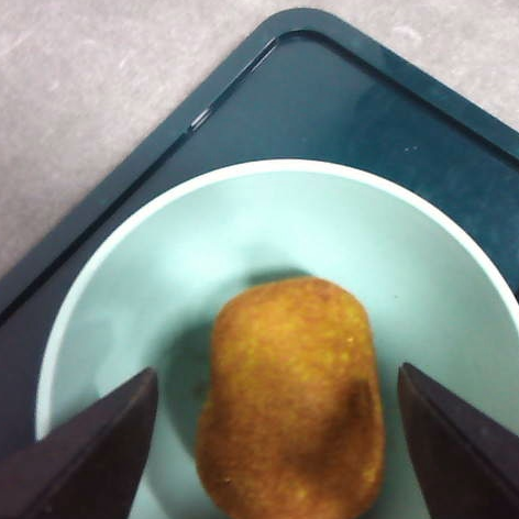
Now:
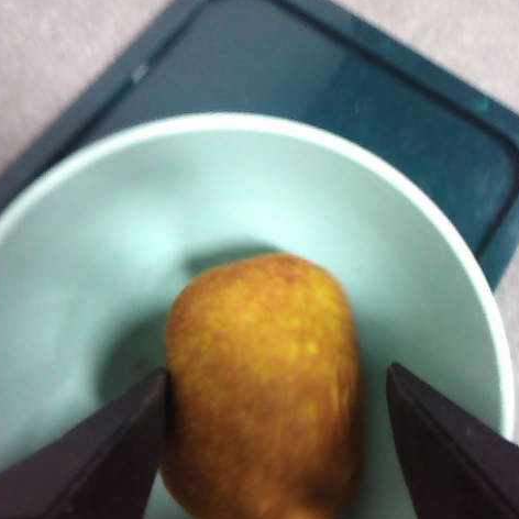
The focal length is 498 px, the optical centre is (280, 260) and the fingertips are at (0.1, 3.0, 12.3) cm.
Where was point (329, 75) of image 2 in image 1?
[380, 117]
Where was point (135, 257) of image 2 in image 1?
[191, 275]
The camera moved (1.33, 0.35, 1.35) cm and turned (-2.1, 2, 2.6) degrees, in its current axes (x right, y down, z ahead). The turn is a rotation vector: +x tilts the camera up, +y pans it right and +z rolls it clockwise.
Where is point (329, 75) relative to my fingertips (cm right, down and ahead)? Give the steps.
Same point in image 1: (380, 117)
Lens distortion: small
Without the rotation = (380, 117) rotated by (2.1, -2, -2.6) degrees = (356, 94)
Shift in x = 356 - 329 = 27 px
Pixels from centre = 356 - 280 = 76 px
Depth = (focal length · move right - pixels from centre · move ahead) / shift = (498 · 1.33 - 76 · 1.35) / 27 = (662.34 - 102.6) / 27 = 559.74 / 27 = 20.7 cm
Right of the camera = (x - centre x) · depth / focal length = (329 - 280) · 20.7 / 498 = 2.0 cm
Down from the camera = (y - centre y) · depth / focal length = (75 - 260) · 20.7 / 498 = -7.7 cm
From the fingertips = (right, down, depth) - fingertips = (2.0, -7.7, 20.7) - (0.1, 3.0, 12.3) = (1.9, -10.7, 8.4) cm
Would closing now pinch that exact spot? no
